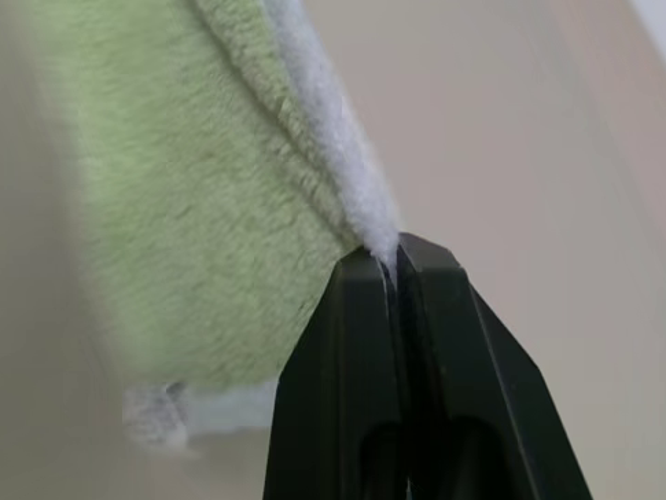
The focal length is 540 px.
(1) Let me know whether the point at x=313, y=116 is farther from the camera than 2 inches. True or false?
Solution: True
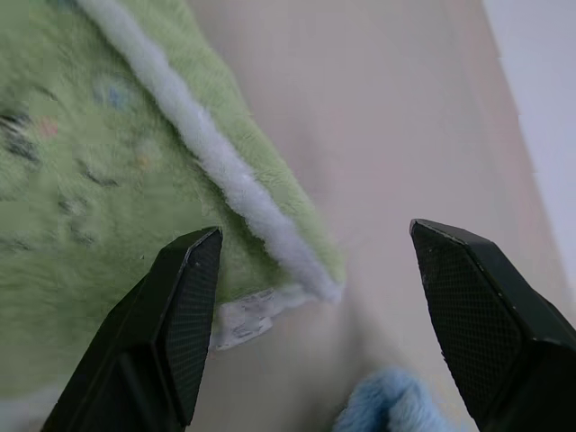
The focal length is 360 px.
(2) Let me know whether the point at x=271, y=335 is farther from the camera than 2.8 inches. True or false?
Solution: True
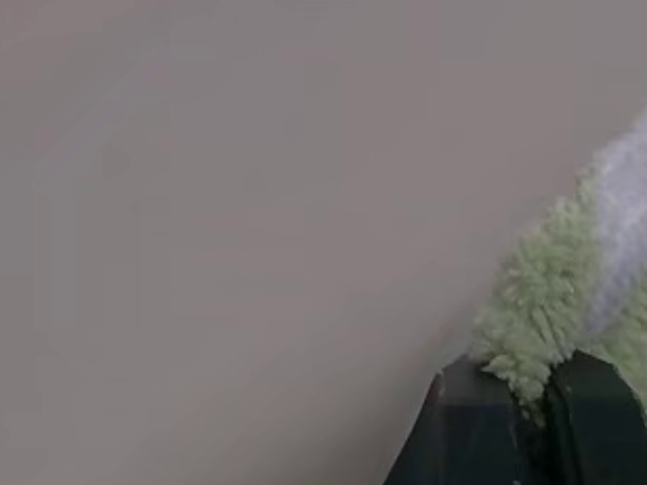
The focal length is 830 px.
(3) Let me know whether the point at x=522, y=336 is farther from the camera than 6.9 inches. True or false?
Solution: False
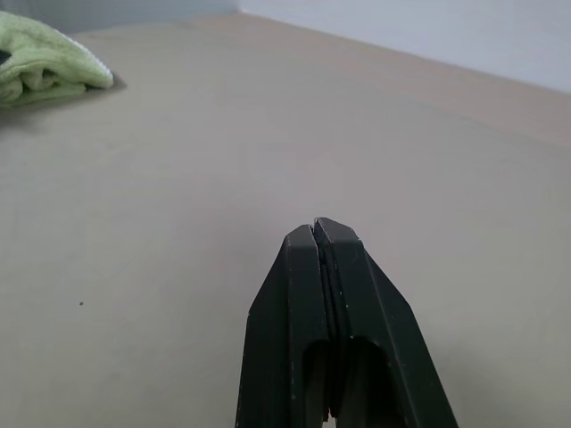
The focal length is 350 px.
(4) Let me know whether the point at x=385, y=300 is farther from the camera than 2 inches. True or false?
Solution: True
